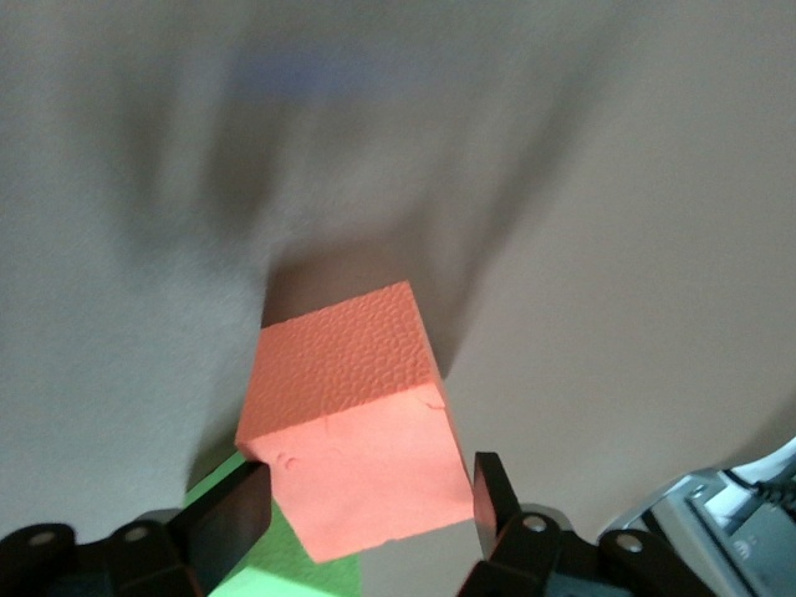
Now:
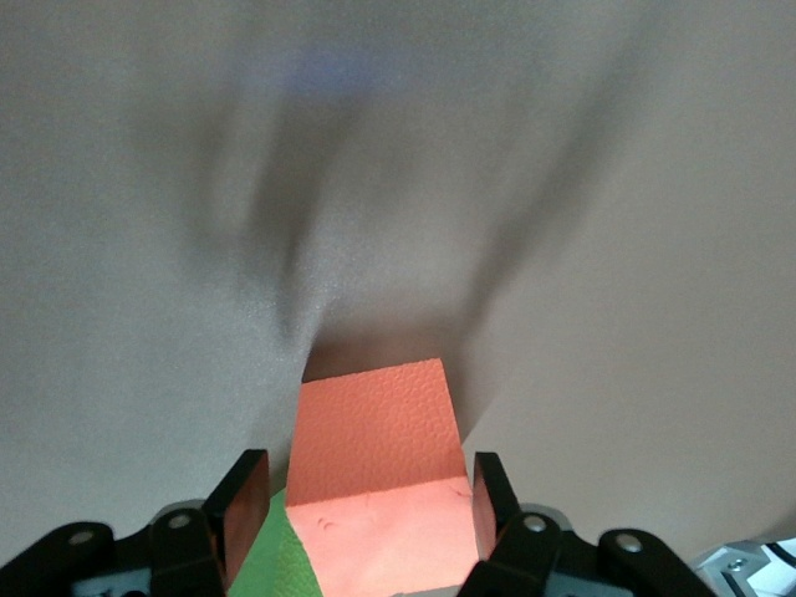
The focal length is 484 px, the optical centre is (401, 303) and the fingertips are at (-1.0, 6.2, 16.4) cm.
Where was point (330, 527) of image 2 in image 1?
[292, 464]
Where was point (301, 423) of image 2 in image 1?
[259, 364]
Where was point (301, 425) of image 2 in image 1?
[259, 366]
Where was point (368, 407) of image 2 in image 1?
[330, 337]
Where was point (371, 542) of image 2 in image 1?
[342, 478]
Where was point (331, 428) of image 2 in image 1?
[290, 362]
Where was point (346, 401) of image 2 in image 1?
[307, 336]
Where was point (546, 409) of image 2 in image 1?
[525, 344]
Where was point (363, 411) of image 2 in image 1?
[325, 341]
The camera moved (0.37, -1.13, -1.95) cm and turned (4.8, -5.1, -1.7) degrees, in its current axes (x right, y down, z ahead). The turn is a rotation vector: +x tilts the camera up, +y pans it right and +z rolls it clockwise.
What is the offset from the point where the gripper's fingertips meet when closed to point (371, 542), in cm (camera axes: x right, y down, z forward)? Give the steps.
In image 1: (342, 478)
Lens distortion: small, but the shift is too small to rely on once the turn is undone
Estimated depth ≈ 15.3 cm
Right of the camera = (x - centre x) * depth / focal length = (371 - 401) * 15.3 / 484 = -0.9 cm
Down from the camera = (y - centre y) * depth / focal length = (542 - 303) * 15.3 / 484 = 7.6 cm
Offset = (right, down, depth) - fingertips = (-0.9, 7.6, 15.3) - (-1.0, 6.2, 16.4) = (0.1, 1.4, -1.1) cm
Would the fingertips close on that exact spot? maybe
